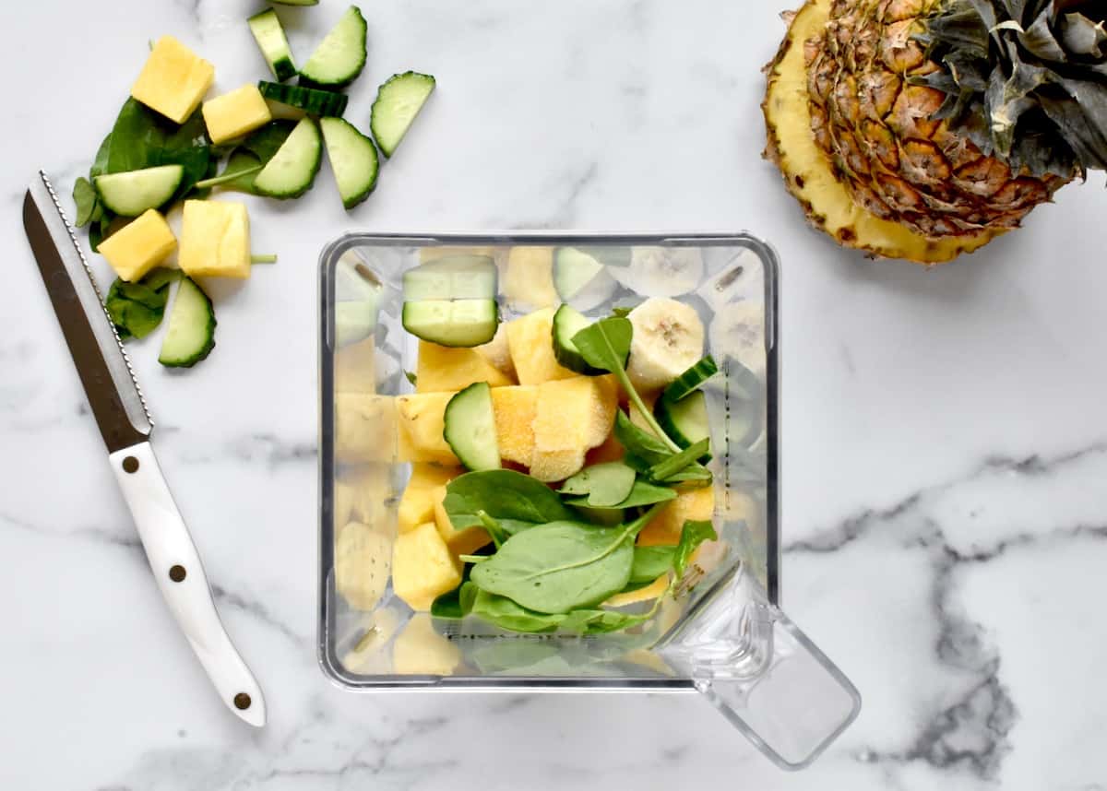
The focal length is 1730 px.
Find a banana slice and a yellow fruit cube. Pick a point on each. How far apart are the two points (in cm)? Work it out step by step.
Banana slice: at (663, 342), depth ≈ 65.2 cm
Yellow fruit cube: at (453, 369), depth ≈ 65.6 cm
Difference in the image plane ≈ 8.0 cm
Depth difference = 65.6 - 65.2 = 0.4 cm
Distance = sqrt(difference in the image plane^2 + depth difference^2) = sqrt(8.0^2 + 0.4^2) = 8.0 cm
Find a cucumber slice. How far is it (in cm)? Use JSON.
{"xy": [452, 321], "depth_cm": 64.4}
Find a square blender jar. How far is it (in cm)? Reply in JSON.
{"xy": [743, 468], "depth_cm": 66.2}
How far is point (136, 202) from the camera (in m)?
0.727
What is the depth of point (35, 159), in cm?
73.7
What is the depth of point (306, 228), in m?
0.732
